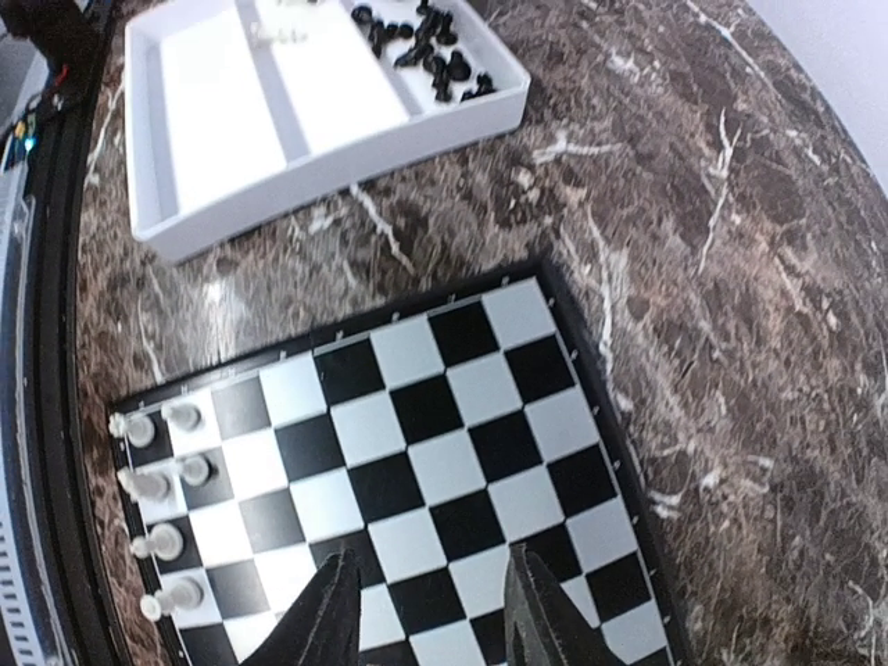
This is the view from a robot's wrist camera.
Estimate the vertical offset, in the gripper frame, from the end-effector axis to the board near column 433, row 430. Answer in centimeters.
Down 5.9 centimeters

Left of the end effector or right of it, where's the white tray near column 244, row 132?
Left

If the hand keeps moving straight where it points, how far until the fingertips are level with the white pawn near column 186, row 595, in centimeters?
6.0 centimeters

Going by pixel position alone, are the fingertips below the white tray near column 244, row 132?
Yes

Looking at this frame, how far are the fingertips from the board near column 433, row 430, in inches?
5.7 inches

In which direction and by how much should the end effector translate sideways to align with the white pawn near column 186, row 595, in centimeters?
Left 13.0 centimeters

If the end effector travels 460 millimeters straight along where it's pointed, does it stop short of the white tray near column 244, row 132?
No

